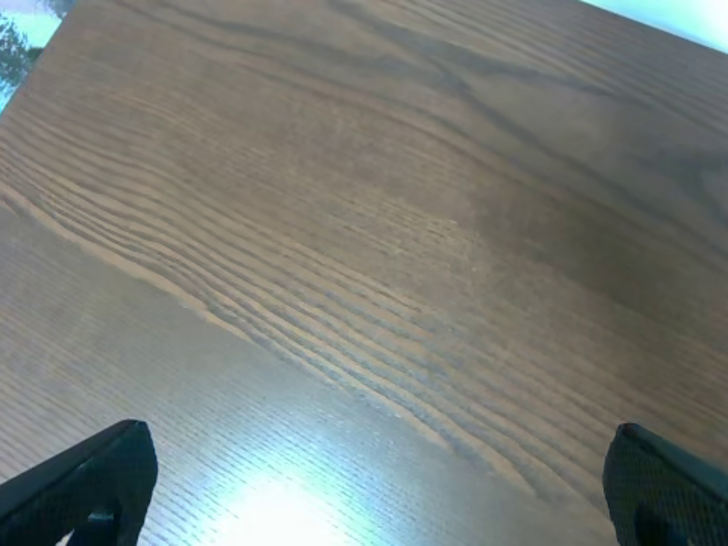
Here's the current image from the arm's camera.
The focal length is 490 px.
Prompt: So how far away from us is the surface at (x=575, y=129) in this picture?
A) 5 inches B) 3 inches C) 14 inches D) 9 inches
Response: C

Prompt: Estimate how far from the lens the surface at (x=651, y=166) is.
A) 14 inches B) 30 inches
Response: A

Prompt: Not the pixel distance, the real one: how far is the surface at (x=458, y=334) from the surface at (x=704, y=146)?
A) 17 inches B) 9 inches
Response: B

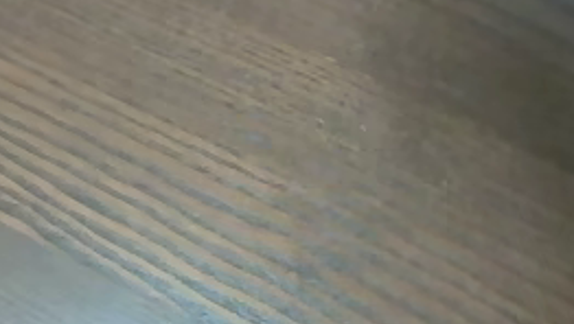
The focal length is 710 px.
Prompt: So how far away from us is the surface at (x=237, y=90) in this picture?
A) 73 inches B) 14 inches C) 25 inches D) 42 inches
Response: B

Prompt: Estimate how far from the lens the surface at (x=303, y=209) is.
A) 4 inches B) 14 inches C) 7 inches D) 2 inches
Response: B

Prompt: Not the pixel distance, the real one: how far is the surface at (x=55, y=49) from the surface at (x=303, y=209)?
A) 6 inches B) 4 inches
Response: A

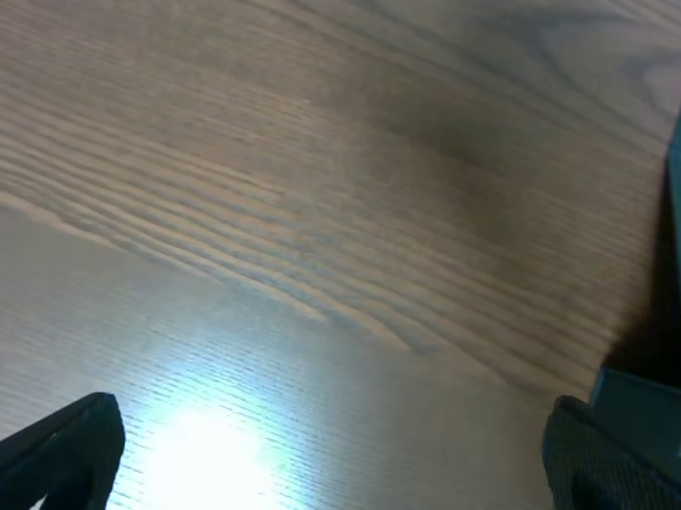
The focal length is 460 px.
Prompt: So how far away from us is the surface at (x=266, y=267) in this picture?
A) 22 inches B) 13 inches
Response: B

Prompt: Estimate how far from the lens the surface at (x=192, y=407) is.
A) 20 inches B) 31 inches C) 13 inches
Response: C

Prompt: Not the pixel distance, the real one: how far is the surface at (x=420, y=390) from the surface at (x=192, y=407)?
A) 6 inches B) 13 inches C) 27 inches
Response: A

